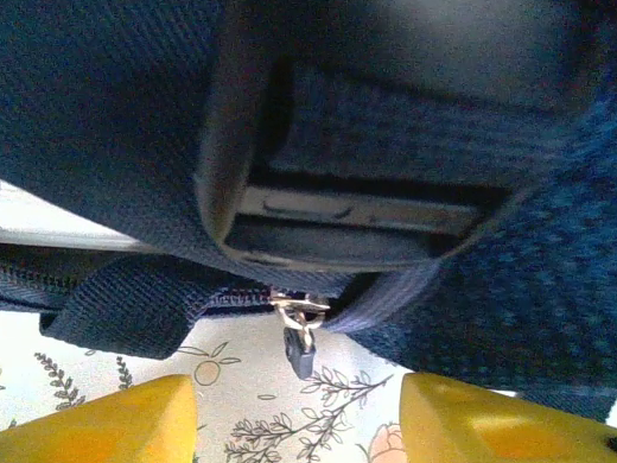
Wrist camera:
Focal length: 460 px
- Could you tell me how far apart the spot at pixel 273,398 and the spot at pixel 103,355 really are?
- I'd say 0.059 meters.
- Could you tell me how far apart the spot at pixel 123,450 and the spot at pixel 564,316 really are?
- I'd say 0.077 meters.
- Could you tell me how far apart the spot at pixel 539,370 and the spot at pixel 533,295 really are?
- I'd say 0.016 meters.
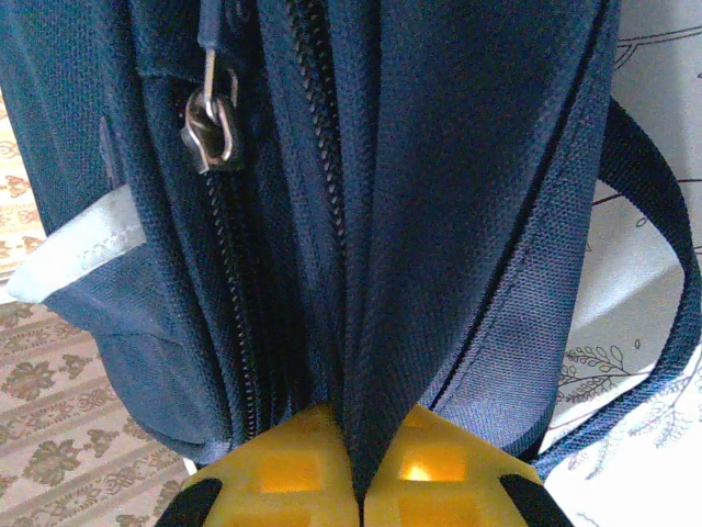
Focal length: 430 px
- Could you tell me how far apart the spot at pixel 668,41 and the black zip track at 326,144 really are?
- I'd say 0.089 meters.
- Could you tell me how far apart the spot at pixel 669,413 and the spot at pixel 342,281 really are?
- I'd say 0.105 meters.
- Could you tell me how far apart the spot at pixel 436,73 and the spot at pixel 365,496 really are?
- I'd say 0.061 meters.
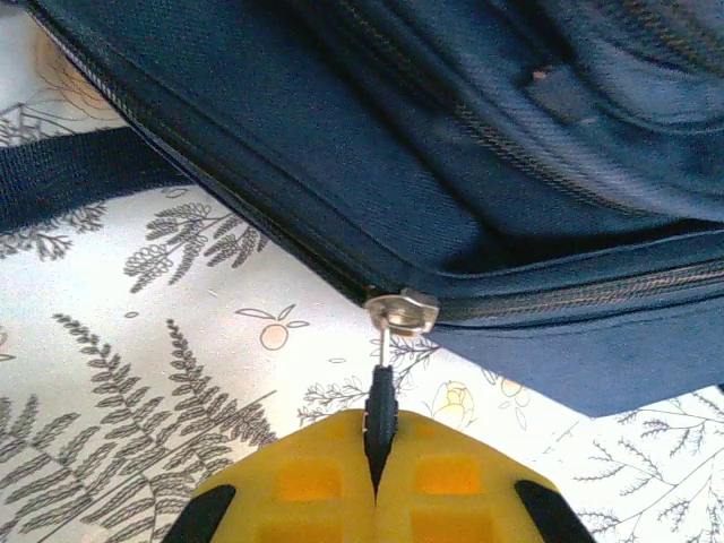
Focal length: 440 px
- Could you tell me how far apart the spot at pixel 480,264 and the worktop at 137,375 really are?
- I'd say 0.098 meters.
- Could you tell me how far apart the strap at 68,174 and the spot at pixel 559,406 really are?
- I'd say 0.179 meters.
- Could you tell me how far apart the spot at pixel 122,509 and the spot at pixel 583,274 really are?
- I'd say 0.130 meters.
